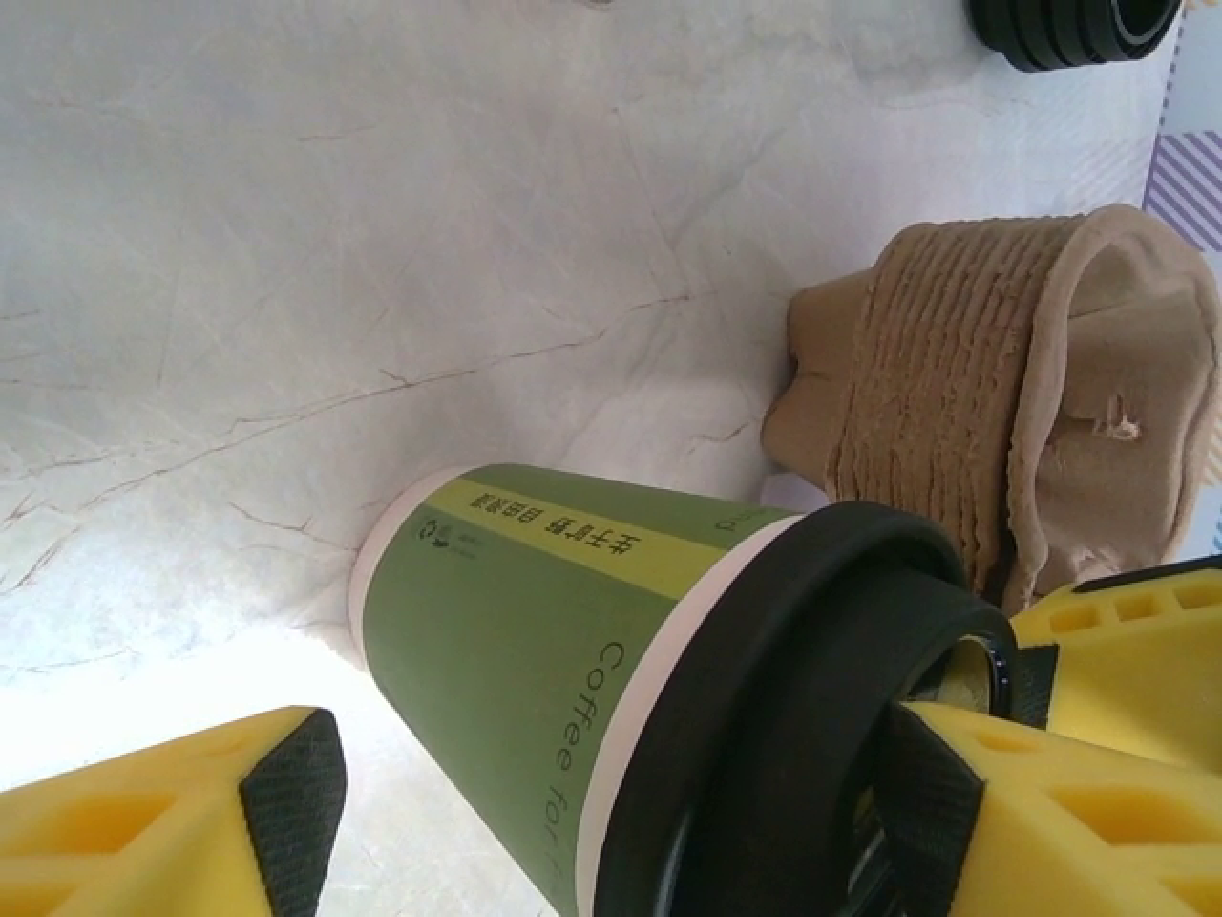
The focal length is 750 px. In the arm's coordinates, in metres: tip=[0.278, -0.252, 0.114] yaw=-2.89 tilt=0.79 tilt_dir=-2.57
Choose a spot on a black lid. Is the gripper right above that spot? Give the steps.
Black lid: pixel (821, 652)
Going straight down, the gripper lands at: (606, 744)
Offset right in the picture ≈ 0.021 m
Offset up in the picture ≈ 0.011 m
Picture right, in the arm's axes = (cos(yaw), sin(yaw)) = (cos(-2.89), sin(-2.89)) = (-0.969, -0.249)
Picture up, in the arm's axes = (-sin(yaw), cos(yaw)) = (0.249, -0.969)
Move = offset right × picture right + offset up × picture up = 0.021 × (-0.969, -0.249) + 0.011 × (0.249, -0.969) = (-0.018, -0.016) m
Goal = tip + move = (0.278, -0.252) + (-0.018, -0.016) = (0.260, -0.268) m
Length of the move = √((-0.018)² + (-0.016)²) = 0.024 m
Lined up (within 0.02 m)? 0.024 ≥ 0.02, so no
